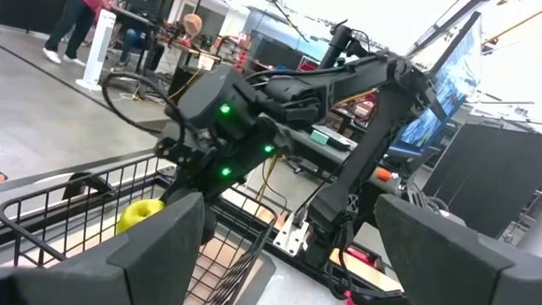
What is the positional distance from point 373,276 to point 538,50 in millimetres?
3555

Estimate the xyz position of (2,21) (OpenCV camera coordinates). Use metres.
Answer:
(-3.348, -1.638, 3.670)

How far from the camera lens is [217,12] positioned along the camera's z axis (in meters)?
4.545

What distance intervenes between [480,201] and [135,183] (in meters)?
3.695

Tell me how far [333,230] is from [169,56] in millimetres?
4042

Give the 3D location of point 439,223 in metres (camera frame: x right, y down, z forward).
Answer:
(0.044, 0.019, 0.080)

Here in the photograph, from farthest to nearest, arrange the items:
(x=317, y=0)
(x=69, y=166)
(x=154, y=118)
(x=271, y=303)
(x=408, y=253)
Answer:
(x=317, y=0) → (x=154, y=118) → (x=69, y=166) → (x=271, y=303) → (x=408, y=253)

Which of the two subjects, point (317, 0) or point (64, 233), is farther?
point (317, 0)

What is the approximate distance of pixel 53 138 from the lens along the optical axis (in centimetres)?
213.9

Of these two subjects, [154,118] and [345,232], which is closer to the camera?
[345,232]

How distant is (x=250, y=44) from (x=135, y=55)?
1643 mm

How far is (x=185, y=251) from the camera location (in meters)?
0.087

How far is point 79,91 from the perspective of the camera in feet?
10.302

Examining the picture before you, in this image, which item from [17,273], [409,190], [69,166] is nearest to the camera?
[17,273]

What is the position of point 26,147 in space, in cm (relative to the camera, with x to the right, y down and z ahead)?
(-158.3, -3.3, 190.7)

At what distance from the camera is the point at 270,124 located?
1.157ft

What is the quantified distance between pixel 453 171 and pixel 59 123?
4.123 meters

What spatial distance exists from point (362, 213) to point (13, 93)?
2991mm

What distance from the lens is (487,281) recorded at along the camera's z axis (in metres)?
0.061

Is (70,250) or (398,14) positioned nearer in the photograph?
(70,250)

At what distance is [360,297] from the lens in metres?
0.552

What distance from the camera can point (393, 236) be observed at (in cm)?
9.6

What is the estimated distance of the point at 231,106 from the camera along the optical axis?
0.319 m
